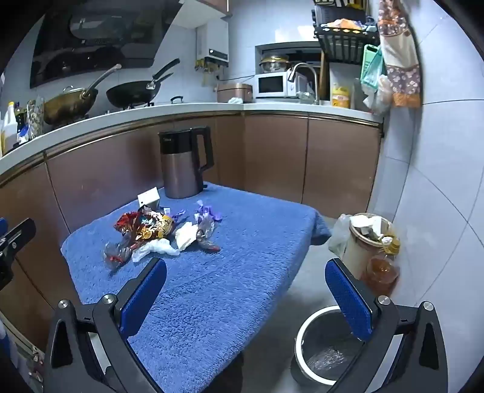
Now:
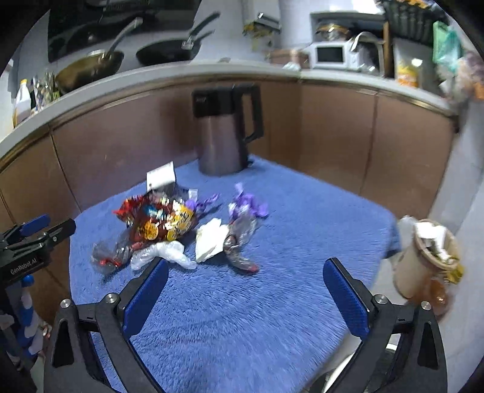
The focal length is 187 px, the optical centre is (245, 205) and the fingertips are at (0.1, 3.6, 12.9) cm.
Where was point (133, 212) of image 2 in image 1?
[132, 222]
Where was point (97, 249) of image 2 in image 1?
[108, 248]
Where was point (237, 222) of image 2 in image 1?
[202, 223]
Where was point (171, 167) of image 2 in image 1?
[155, 189]
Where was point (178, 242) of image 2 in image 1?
[165, 239]
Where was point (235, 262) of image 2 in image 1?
[205, 244]
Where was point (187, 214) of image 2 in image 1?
[169, 221]
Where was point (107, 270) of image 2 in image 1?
[114, 266]
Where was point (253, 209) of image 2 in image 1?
[211, 215]
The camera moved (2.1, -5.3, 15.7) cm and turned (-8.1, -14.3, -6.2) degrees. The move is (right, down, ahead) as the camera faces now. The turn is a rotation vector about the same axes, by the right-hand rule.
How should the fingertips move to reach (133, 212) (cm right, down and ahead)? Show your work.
In image 1: (132, 222)
Lens distortion: too large to triangulate
Estimated depth ≈ 26.5 cm
Right of the camera ≈ -18.3 cm
Down from the camera ≈ 1.2 cm
From the fingertips = (right, down, depth) - fingertips = (-18.3, 1.2, 26.5) - (0.1, 3.6, 12.9) = (-18.4, -2.4, 13.6) cm
Between the fingers? no
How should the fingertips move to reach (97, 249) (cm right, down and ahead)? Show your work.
In image 1: (108, 248)
Lens distortion: significant, but it mostly cancels in the depth
With the camera's turn undone = (108, 248) rotated by (8.1, 14.3, 6.2) degrees = (169, 207)
Disparity in x = 169 - 97 = 72 px
Pixels from centre = 169 - 245 = -76 px
Depth = (focal length · move right - pixels from centre · move ahead) / disparity = (187 · 2.1 - (-76) · 15.7) / 72 = (392.7 - (-1193.2)) / 72 = 1585.9 / 72 = 22.0 cm
Right of the camera ≈ -23.4 cm
Down from the camera ≈ 6.9 cm
From the fingertips = (right, down, depth) - fingertips = (-23.4, 6.9, 22.0) - (0.1, 3.6, 12.9) = (-23.5, 3.3, 9.1) cm
Between the fingers? no
